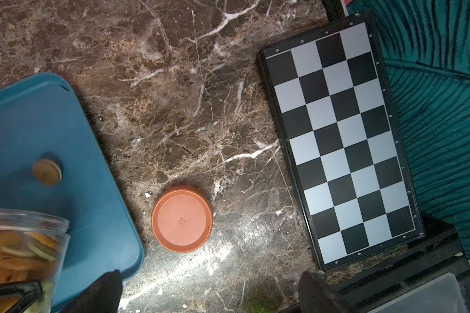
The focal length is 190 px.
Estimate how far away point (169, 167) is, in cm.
26.0
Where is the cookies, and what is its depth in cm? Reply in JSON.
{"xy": [7, 258], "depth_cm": 17.3}
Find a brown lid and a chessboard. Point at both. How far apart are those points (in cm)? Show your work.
Brown lid: at (181, 219), depth ≈ 24.7 cm
Chessboard: at (336, 140), depth ≈ 23.7 cm
Gap across the image ≈ 21.7 cm
Depth gap = 24.7 − 23.7 = 1.0 cm
Straight-line distance = √(gap across the image² + depth gap²) = √(21.7² + 1.0²) = 21.7 cm
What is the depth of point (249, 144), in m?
0.26
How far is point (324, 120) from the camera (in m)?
0.23
